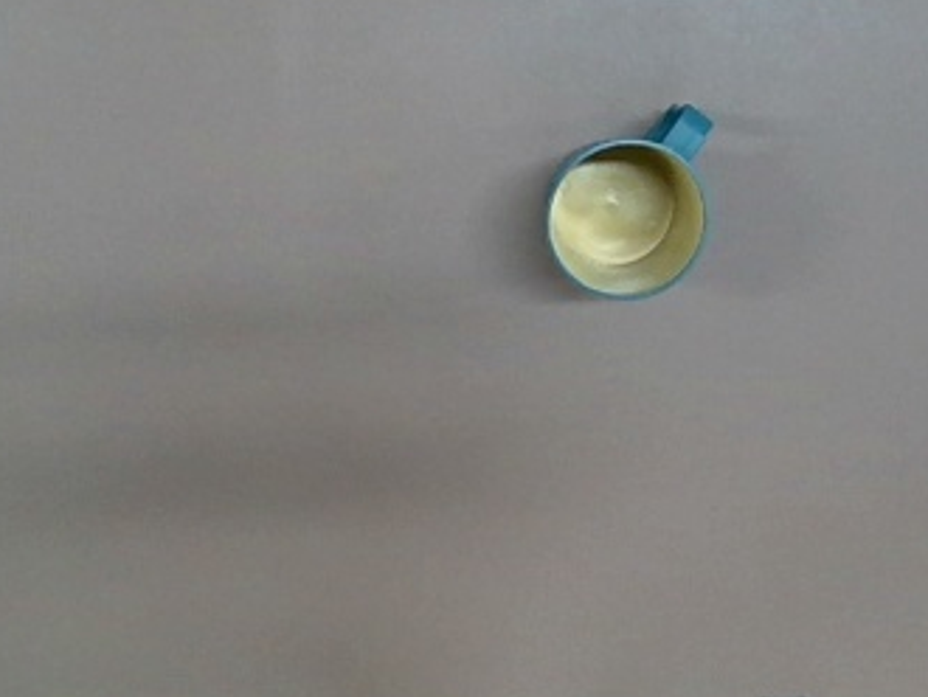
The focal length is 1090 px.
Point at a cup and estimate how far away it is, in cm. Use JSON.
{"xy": [625, 203], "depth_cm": 63.7}
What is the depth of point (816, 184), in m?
0.636
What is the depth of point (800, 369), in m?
0.659
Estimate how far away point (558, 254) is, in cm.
62.9
